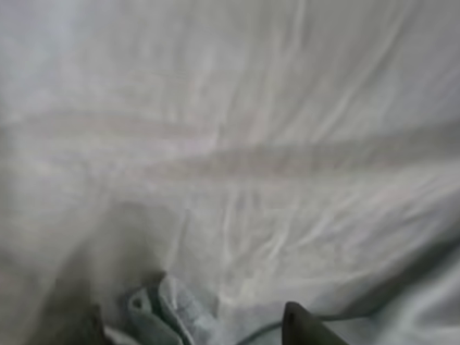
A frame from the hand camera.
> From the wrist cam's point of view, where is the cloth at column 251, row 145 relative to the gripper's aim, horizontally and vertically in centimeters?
Roughly 2.3 centimeters to the right and 2.7 centimeters up.
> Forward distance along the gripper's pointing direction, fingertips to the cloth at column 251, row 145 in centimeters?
Still 6.9 centimeters.
